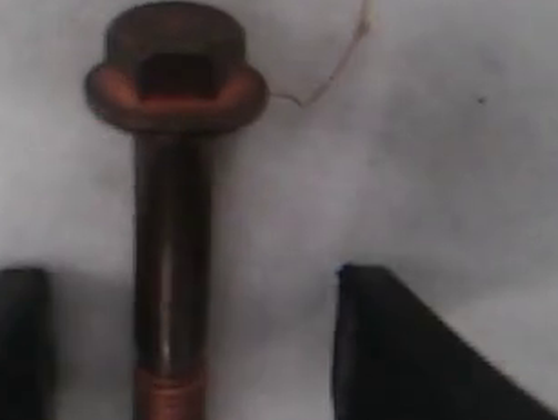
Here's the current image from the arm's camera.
Pixel [80, 146] to the copper-coloured flange bolt at [169, 291], how far? Roughly is fine.
~2 centimeters
how far pixel [380, 95] from pixel [15, 142]
Roughly is fine.
~5 centimeters
From the camera, how far is the copper-coloured flange bolt at [169, 291]? Roughly is fine.
~11 centimeters
How far apart are pixel [497, 84] and pixel [86, 304] in real space, point to point? Roughly is fine.
~6 centimeters
